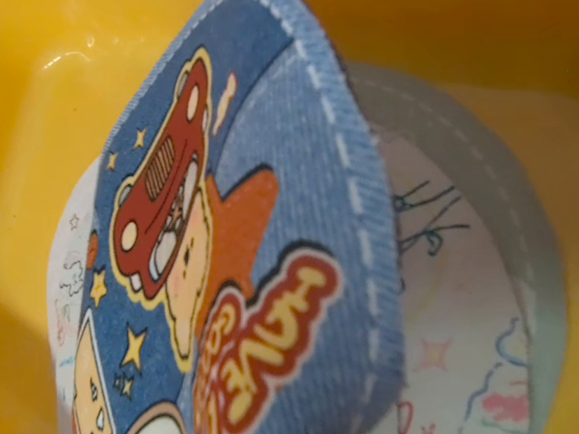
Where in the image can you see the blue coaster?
[245,276]

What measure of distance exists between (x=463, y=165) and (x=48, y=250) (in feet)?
0.75

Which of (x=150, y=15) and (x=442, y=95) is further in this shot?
(x=150, y=15)

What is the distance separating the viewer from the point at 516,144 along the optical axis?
0.560ft

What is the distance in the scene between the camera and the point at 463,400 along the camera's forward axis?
158 millimetres

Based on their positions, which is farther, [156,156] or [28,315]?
[28,315]

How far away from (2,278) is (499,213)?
0.921ft

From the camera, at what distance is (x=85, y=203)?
0.24 metres

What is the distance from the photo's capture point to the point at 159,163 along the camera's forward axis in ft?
0.43

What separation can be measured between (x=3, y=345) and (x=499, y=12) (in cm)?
29.9

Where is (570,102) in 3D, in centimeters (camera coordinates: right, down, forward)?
(8.8, -3.5, 16.5)

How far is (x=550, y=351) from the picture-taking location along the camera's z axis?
0.517 ft

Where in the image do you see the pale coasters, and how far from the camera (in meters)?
[469, 349], 0.161 meters

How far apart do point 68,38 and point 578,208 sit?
266 mm

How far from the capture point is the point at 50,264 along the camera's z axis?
0.818 feet

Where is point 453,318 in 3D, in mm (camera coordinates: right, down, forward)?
(51, 30, 163)

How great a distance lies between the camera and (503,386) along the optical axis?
0.16 m

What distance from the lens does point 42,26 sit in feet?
0.85

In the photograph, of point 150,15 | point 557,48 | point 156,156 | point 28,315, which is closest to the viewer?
point 156,156
